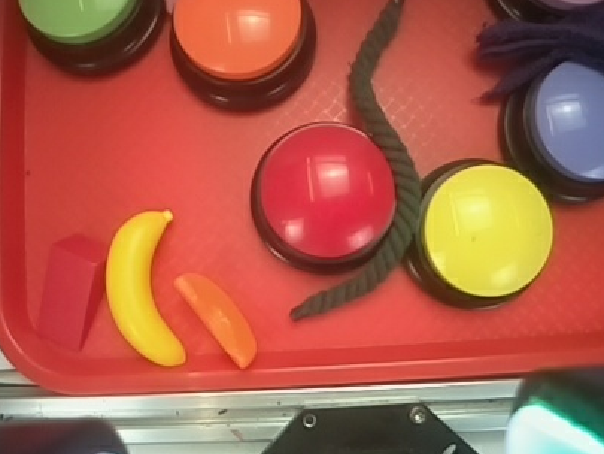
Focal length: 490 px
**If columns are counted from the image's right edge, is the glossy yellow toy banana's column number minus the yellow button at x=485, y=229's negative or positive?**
Positive

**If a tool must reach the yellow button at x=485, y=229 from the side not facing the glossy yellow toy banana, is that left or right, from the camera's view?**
Right

